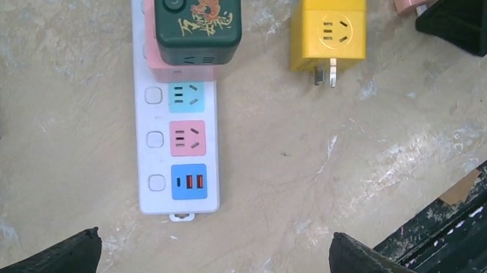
<question>Determine if the end effector, advanced 0.3m along its pointing direction, would still be short of the yellow plug. (yes/no)</question>
<answer>No</answer>
<question>What direction, left or right, puts the gripper in line with the yellow plug? Reply in plain English.</question>
<answer>For alignment with the yellow plug, the direction of travel is right.</answer>
